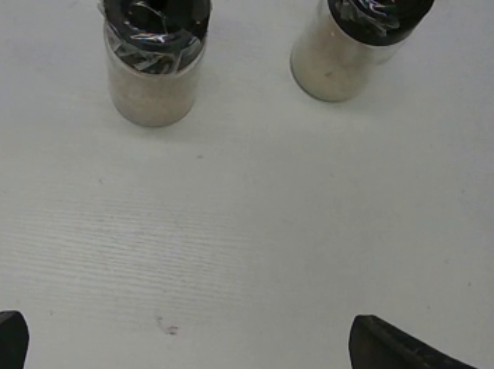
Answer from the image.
Checking alignment with the jar at <156, 2>: does the arm go left or right? Answer in a sentence.

That's left.

How far forward along the gripper's pointing direction does the jar at <156, 2> sit relative to the gripper's fingertips? No need to be exact. Tell me briefly.

Close to 21 centimeters.

